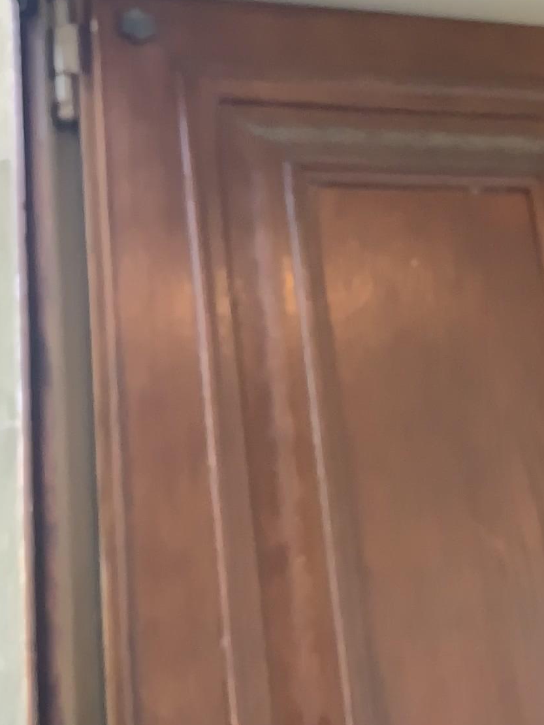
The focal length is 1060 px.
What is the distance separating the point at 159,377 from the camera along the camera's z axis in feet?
5.27

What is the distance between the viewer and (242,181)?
1752 mm

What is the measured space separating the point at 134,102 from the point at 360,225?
422mm

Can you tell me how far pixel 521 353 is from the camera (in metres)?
1.77

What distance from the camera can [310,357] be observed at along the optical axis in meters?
1.65

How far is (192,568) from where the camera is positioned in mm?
1522

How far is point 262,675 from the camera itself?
4.92ft

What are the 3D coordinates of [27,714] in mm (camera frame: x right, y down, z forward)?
(-351, 505, 1547)

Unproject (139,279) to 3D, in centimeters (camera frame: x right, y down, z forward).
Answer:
(-21, -13, 165)

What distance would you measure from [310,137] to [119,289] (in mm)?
431

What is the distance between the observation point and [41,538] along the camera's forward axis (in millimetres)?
1659

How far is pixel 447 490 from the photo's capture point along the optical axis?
5.45 feet

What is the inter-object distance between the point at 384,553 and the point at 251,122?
74 cm

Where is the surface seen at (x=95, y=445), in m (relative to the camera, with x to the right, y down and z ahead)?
(-0.26, 0.12, 1.60)

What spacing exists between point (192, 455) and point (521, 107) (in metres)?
0.91

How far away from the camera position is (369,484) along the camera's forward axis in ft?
5.35
